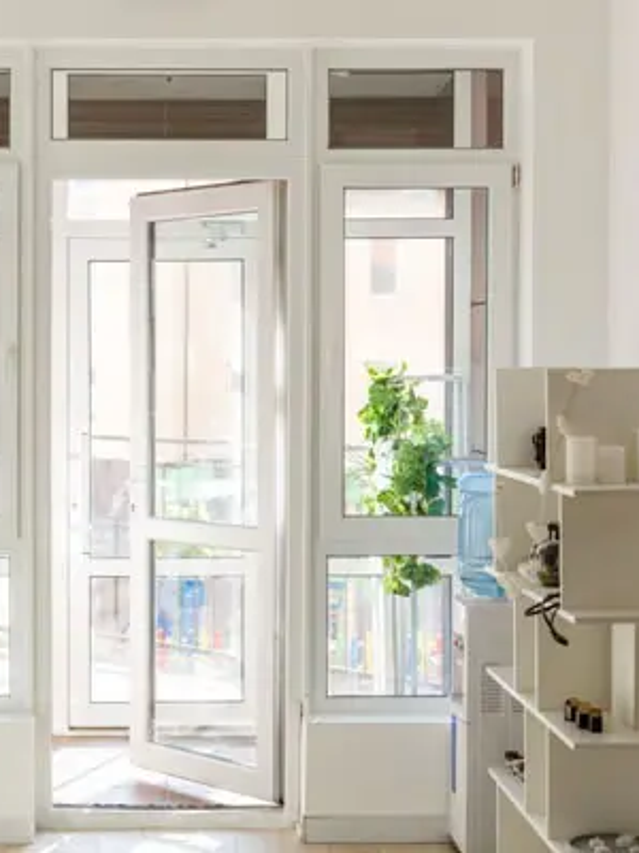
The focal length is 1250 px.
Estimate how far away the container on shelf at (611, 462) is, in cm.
308.4
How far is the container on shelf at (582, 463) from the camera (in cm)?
306.1
